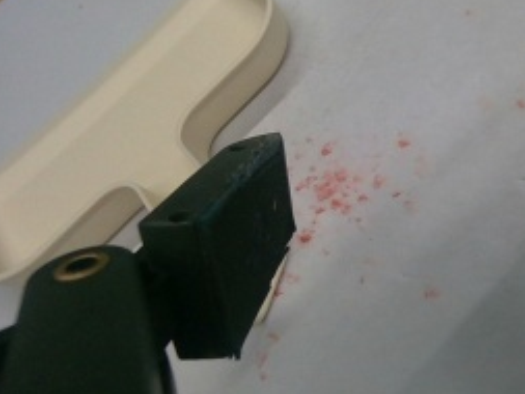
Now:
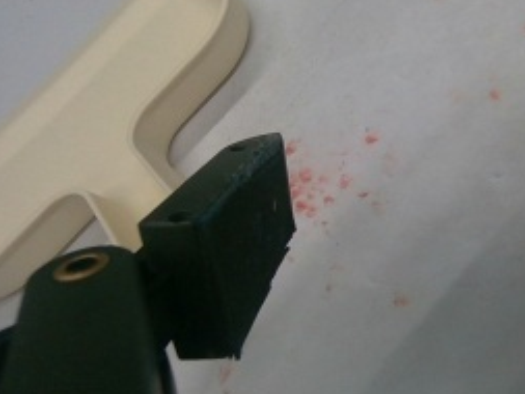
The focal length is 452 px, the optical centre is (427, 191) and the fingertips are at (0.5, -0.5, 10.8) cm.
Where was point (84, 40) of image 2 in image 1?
[131, 46]
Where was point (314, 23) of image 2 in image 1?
[350, 35]
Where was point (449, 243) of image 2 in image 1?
[477, 241]
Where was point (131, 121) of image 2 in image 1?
[179, 120]
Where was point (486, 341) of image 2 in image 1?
[511, 332]
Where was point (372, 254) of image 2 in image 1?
[404, 249]
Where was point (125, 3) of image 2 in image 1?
[171, 12]
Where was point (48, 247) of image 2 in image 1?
[101, 233]
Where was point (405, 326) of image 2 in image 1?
[434, 317]
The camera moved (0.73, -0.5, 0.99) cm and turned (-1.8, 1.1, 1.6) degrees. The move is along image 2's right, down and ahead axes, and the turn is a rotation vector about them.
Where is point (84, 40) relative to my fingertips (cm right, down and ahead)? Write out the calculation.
Same point in image 1: (131, 46)
Lens distortion: small
Corrected for the turn = (131, 46) rotated by (1.8, -1.1, -1.6) degrees = (111, 37)
Parallax in x = 111 − 84 = 27 px
Pixels from centre = 111 − 427 = -316 px
Depth = (focal length × move right − pixels from centre × move ahead) / parallax = (452 × 0.73 − (-316) × 0.99) / 27 = (329.96 − (-312.84)) / 27 = 642.8 / 27 = 23.8 cm
Right of the camera ≈ -18.3 cm
Down from the camera ≈ -8.1 cm
From the fingertips = (right, down, depth) − fingertips = (-18.3, -8.1, 23.8) − (0.5, -0.5, 10.8) = (-18.8, -7.6, 13.0) cm
Between the fingers? no
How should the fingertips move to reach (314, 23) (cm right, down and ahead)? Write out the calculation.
Same point in image 1: (350, 35)
Lens distortion: small
Corrected for the turn = (350, 35) rotated by (1.8, -1.1, -1.6) degrees = (336, 21)
Parallax in x = 336 − 314 = 22 px
Pixels from centre = 336 − 427 = -91 px
Depth = (focal length × move right − pixels from centre × move ahead) / parallax = (452 × 0.73 − (-91) × 0.99) / 22 = (329.96 − (-90.09)) / 22 = 420.05 / 22 = 19.1 cm
Right of the camera = (x − centre x) × depth / focal length = (314 − 427) × 19.1 / 452 = -4.8 cm
Down from the camera = (y − centre y) × depth / focal length = (23 − 191) × 19.1 / 452 = -7.1 cm
From the fingertips = (right, down, depth) − fingertips = (-4.8, -7.1, 19.1) − (0.5, -0.5, 10.8) = (-5.3, -6.6, 8.3) cm
Between the fingers? no
